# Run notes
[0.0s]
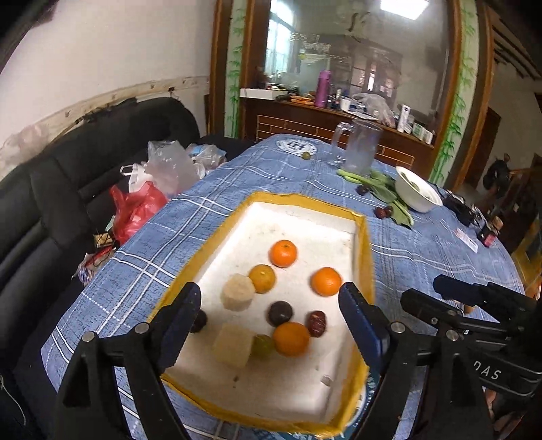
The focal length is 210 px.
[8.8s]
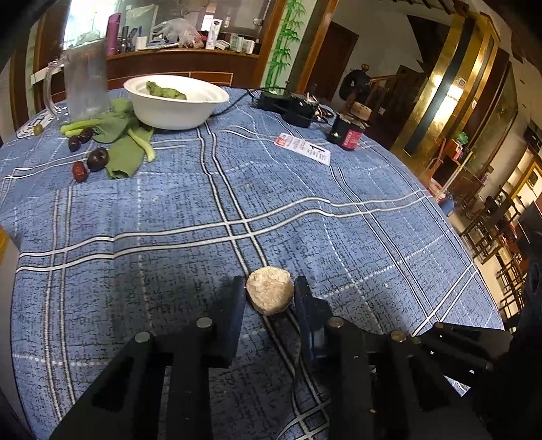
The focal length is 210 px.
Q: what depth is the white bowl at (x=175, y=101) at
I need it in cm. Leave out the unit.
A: 17.7
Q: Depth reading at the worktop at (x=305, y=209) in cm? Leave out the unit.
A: 19.4
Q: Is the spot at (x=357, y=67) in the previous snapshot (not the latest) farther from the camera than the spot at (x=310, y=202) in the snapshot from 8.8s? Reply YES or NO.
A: YES.
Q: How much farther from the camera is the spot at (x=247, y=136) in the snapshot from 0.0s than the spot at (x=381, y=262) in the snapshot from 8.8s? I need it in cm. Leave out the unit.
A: 112.0
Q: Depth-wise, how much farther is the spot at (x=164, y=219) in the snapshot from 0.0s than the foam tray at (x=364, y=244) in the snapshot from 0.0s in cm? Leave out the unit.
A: 4.3
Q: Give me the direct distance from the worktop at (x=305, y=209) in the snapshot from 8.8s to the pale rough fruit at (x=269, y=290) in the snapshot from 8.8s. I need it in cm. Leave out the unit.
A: 9.7
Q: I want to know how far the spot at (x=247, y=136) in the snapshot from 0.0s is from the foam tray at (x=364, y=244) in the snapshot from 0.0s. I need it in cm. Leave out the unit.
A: 125.2
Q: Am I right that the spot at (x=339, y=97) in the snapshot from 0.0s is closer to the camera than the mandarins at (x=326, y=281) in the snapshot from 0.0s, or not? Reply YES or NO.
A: NO.
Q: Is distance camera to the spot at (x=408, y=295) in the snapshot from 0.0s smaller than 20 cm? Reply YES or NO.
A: YES.
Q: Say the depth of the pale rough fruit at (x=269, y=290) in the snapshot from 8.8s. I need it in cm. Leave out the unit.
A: 12.2
